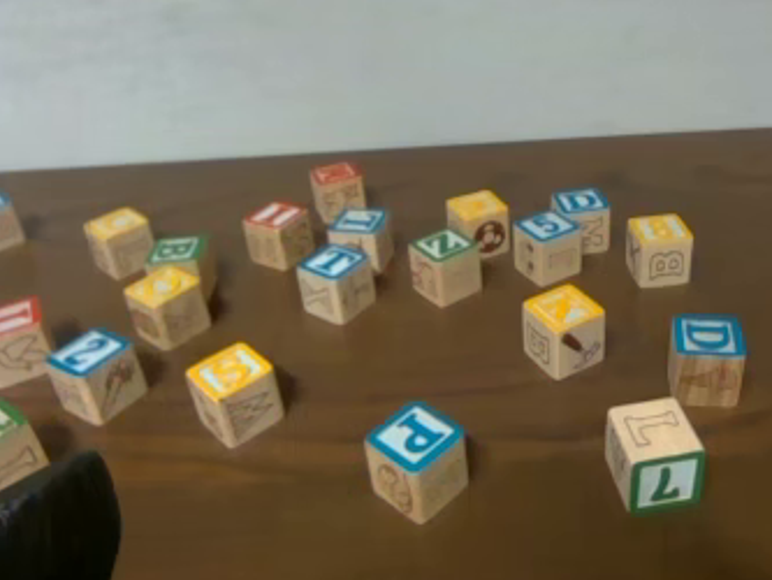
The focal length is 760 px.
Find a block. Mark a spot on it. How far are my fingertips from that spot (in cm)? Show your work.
Where the fingertips would meet: pixel (487, 521), depth ~ 9.5 cm
Block: pixel (416, 444), depth ~ 29.5 cm
Forward = object depth - fingertip depth = 29.5 - 9.5 = 20.0 cm
Right of the fingertips ~ -2.8 cm
Down from the fingertips ~ 4.3 cm
Straight-line distance = sqrt(forward**2 + right**2 + down**2) = sqrt(20.0**2 + (-2.8)**2 + 4.3**2) = 20.6 cm
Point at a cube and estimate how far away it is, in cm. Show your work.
Position in the image: (652, 446)
Edge pixels: (644, 401), (665, 508)
Span in pixels = sqrt((665 - 644)**2 + (508 - 401)**2) = 109 px
Real span ~ 4.2 cm
Depth = focal length * real span / span in pixels = 760 * 4.2 / 109 = 29.3 cm
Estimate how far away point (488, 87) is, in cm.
60.6
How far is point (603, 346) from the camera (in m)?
0.392
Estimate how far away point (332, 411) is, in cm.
35.8
